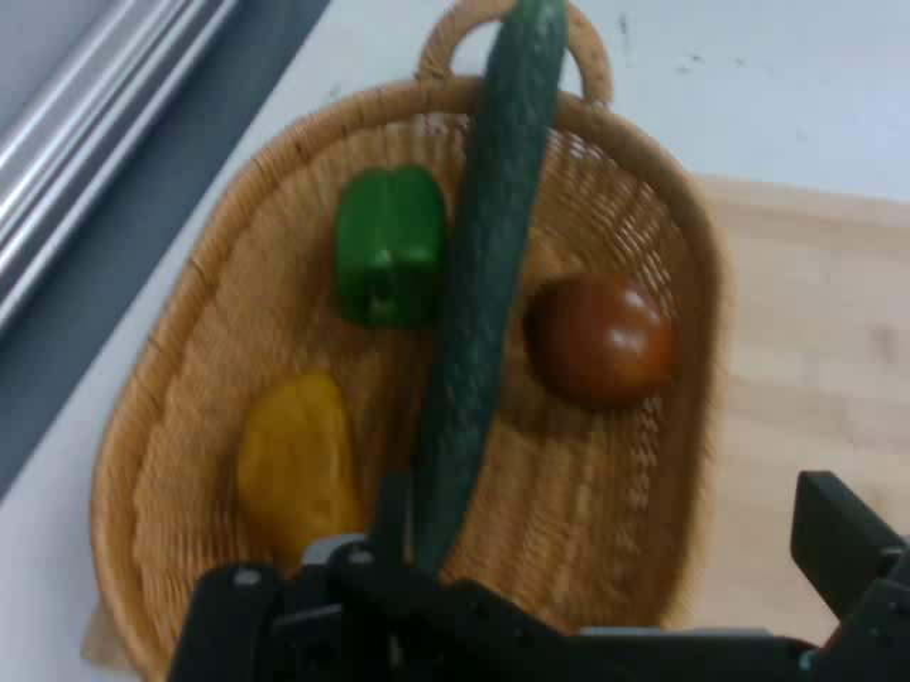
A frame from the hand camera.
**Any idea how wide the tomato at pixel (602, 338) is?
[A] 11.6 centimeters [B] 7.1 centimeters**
[B] 7.1 centimeters

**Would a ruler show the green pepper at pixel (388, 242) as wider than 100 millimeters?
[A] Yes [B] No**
[B] No

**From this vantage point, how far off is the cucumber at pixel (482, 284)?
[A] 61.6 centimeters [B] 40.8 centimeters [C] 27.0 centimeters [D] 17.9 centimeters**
[B] 40.8 centimeters

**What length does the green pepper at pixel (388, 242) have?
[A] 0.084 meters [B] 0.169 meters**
[A] 0.084 meters

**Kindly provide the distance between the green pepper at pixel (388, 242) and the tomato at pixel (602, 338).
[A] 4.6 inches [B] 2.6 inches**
[A] 4.6 inches

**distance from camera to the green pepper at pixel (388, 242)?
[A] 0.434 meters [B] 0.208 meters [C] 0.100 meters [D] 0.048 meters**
[A] 0.434 meters

